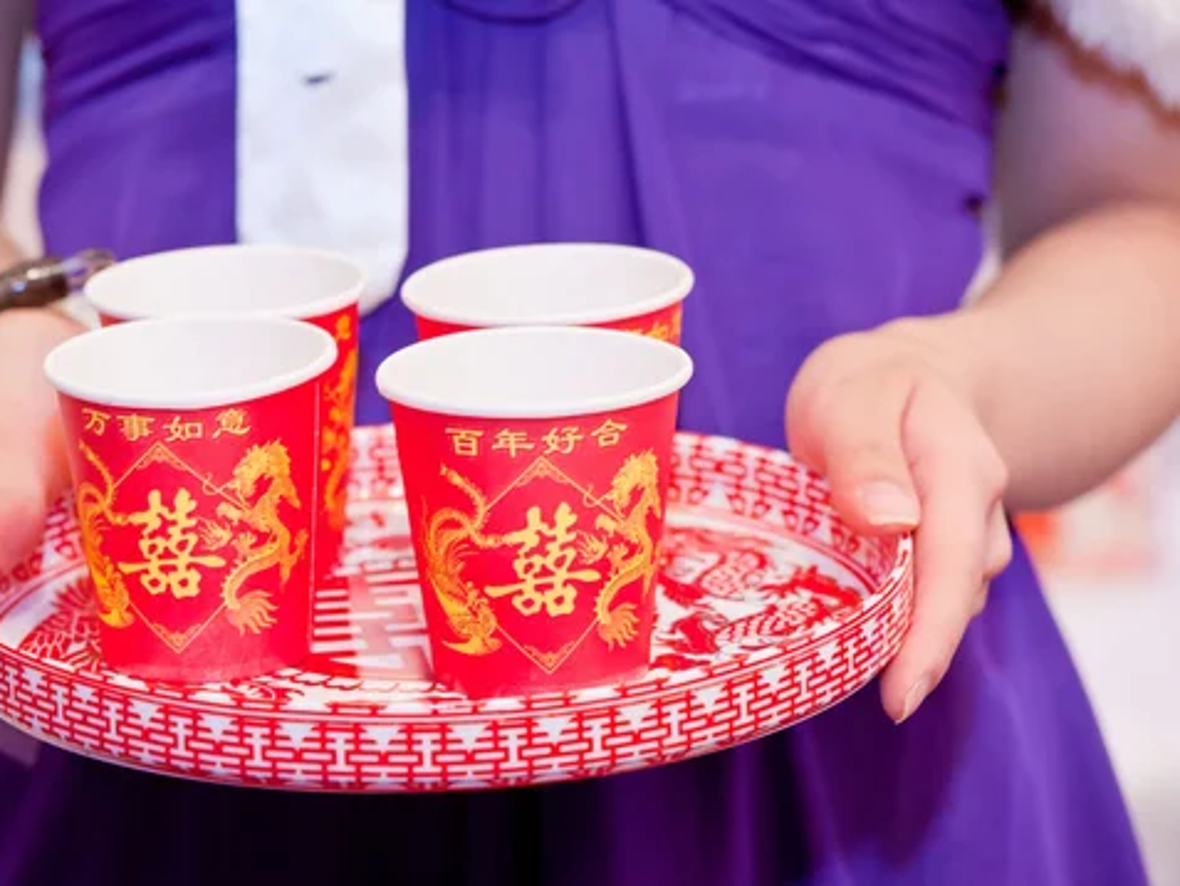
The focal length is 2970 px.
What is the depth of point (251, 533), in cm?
76.2
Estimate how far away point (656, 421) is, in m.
0.752
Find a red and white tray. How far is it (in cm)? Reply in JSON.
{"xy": [372, 659], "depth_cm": 78.2}
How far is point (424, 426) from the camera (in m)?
0.747
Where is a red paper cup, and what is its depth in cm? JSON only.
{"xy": [535, 501], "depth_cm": 74.1}
